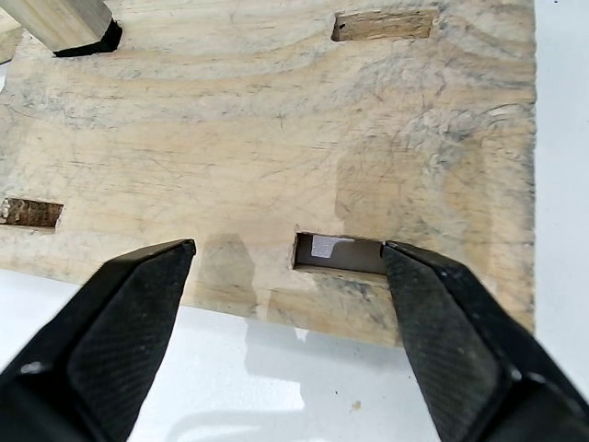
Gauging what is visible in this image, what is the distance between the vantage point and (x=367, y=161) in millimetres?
114

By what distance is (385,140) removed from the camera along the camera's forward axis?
115 mm

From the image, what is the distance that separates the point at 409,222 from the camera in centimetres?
10.6
